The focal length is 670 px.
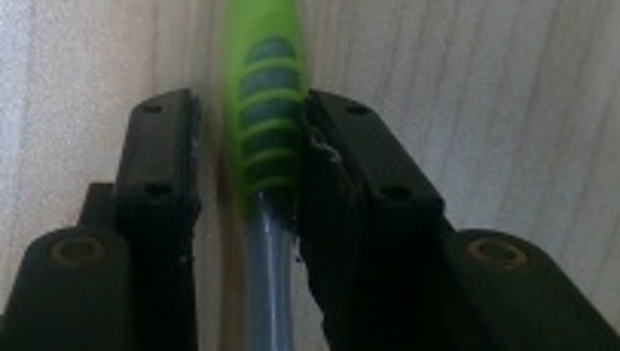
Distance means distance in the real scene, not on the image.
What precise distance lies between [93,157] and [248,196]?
3.5 centimetres

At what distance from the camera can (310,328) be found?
129mm

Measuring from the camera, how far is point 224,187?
0.102m

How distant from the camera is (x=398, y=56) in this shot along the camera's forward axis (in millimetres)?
114

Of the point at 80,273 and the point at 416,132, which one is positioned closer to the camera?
the point at 80,273

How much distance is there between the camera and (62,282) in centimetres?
6.4

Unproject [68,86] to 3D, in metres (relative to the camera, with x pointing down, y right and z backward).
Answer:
(-0.014, -0.040, -0.104)

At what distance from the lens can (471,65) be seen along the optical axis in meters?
0.117

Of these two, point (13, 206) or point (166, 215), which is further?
point (13, 206)

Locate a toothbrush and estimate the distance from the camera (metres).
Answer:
(264, 80), 0.084 metres

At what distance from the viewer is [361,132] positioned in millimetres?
84

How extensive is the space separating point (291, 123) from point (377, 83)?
32mm

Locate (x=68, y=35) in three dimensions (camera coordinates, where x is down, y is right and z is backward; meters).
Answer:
(-0.023, -0.039, -0.101)

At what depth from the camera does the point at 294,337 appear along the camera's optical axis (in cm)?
12.9

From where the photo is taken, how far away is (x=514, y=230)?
130 mm

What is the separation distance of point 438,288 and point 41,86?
0.068 metres

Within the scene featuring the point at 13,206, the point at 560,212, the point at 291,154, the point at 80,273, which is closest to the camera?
the point at 80,273
